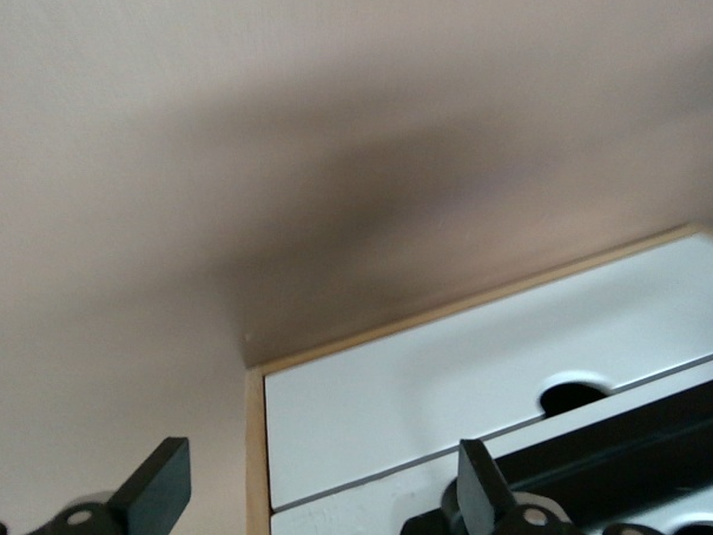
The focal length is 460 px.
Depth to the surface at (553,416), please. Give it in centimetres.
Its depth is about 21.0 cm.
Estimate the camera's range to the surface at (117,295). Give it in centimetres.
Roughly 26.1 cm.
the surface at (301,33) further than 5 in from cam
Yes.
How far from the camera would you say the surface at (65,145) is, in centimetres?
Around 22.3 cm.
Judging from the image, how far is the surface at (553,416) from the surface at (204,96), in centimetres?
Close to 22.9 cm.
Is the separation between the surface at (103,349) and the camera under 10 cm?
No.
